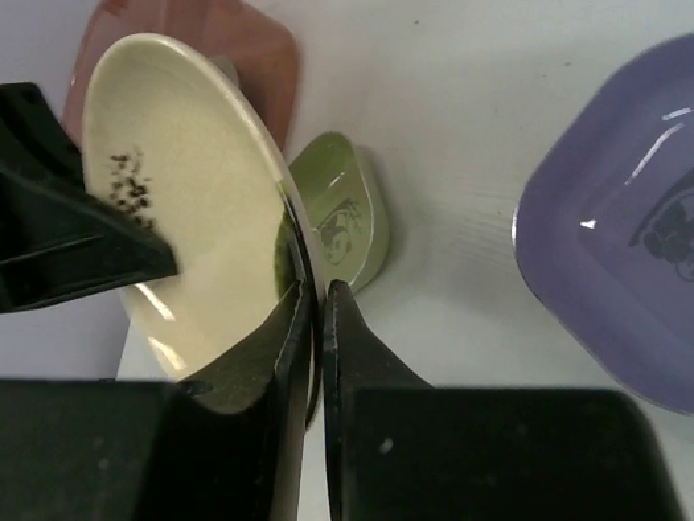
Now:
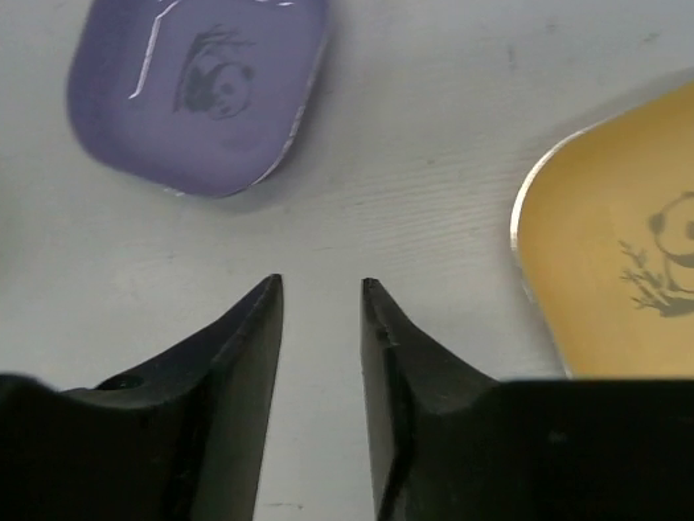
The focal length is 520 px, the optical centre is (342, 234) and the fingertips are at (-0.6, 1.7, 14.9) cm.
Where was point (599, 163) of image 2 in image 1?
out of view
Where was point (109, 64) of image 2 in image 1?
[573, 176]
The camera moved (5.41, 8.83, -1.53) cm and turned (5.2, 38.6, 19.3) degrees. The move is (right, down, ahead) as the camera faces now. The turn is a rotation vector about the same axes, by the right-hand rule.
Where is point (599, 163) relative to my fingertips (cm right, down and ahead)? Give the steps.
In image 1: out of view, so can't triangulate
Estimated depth ≈ 22.6 cm
Right of the camera = (x − centre x) × depth ÷ focal length = (599 − 342) × 22.6 ÷ 520 = 11.2 cm
Down from the camera = (y − centre y) × depth ÷ focal length = (163 − 234) × 22.6 ÷ 520 = -3.1 cm
Offset = (right, down, depth) − fingertips = (11.2, -3.1, 22.6) − (-0.6, 1.7, 14.9) = (11.8, -4.8, 7.7) cm
Would the fingertips close on that exact spot? no
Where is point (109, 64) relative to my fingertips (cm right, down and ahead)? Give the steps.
In image 1: (573, 176)
Lens distortion: small
Corrected for the turn = (573, 176) rotated by (-5.2, -38.6, -19.3) degrees = (189, 216)
Disparity in y = 216 − 64 = 152 px
Pixels from centre = 216 − 234 = -18 px
Depth = (focal length × move down − pixels from centre × move ahead) ÷ disparity = (520 × 8.83 − (-18) × (-1.53)) ÷ 152 = (4591.6 − 27.54) ÷ 152 = 4564.06 ÷ 152 = 30.0 cm
Right of the camera ≈ -13.6 cm
Down from the camera ≈ -9.9 cm
Offset = (right, down, depth) − fingertips = (-13.6, -9.9, 30.0) − (-0.6, 1.7, 14.9) = (-13.0, -11.6, 15.1) cm
Would the fingertips close on that exact spot? no
